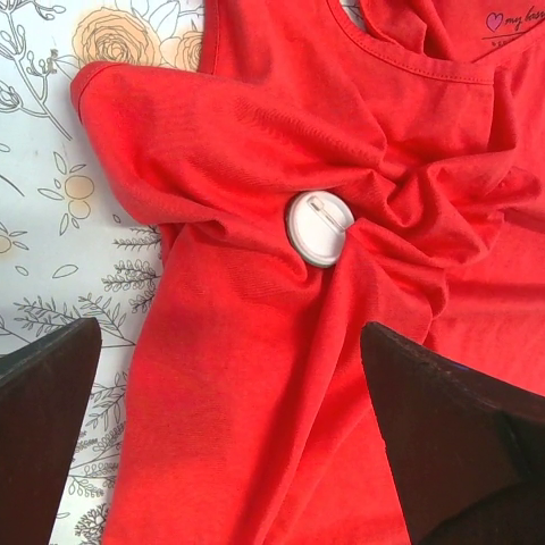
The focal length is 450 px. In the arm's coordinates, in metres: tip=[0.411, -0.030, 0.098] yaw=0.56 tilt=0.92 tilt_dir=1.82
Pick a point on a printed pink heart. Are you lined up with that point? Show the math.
Printed pink heart: at (495, 19)
Spot straight below the gripper: (181, 312)
Error right in the image ≈ 0.204 m
Error up in the image ≈ 0.178 m
Image right, in the arm's axes = (cos(yaw), sin(yaw)) = (cos(0.56), sin(0.56)) = (0.847, 0.531)
Image up, in the arm's axes = (-sin(yaw), cos(yaw)) = (-0.531, 0.847)
Move = error right × image right + error up × image up = 0.204 × (0.847, 0.531) + 0.178 × (-0.531, 0.847) = (0.078, 0.259) m
Target = tip + move = (0.411, -0.030) + (0.078, 0.259) = (0.489, 0.229) m
Length of the move = √(0.078² + 0.259²) = 0.270 m
Lined up (within 0.02 m)? 0.270 ≥ 0.02, so no
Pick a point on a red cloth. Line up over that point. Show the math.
Red cloth: at (253, 445)
Spot straight below the gripper: (181, 312)
Error right in the image ≈ 0.040 m
Error up in the image ≈ -0.070 m
Image right, in the arm's axes = (cos(yaw), sin(yaw)) = (cos(0.56), sin(0.56)) = (0.847, 0.531)
Image up, in the arm's axes = (-sin(yaw), cos(yaw)) = (-0.531, 0.847)
Move = error right × image right + error up × image up = 0.040 × (0.847, 0.531) + (-0.070) × (-0.531, 0.847) = (0.071, -0.038) m
Target = tip + move = (0.411, -0.030) + (0.071, -0.038) = (0.482, -0.068) m
Length of the move = √(0.071² + (-0.038)²) = 0.081 m
Lined up to begin with (within 0.02 m)? 0.081 ≥ 0.02, so no
